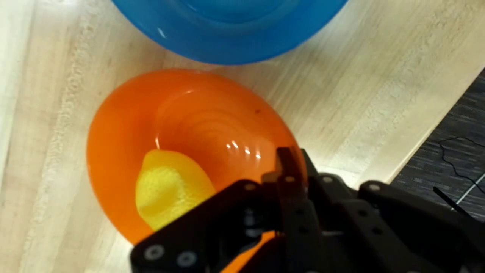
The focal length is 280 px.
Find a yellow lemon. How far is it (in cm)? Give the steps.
Position in the image: (170, 187)
Edges: (135, 202), (197, 163)
Size in the image = √((197 - 135)² + (202 - 163)²) = 73 px
Physical size ≈ 4.4 cm
Distance from the camera = focal length · physical size / size in the image = 280 · 4.4 / 73 = 16.9 cm
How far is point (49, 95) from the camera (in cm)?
18.6
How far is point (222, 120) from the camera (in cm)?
17.7
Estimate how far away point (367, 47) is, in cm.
17.1
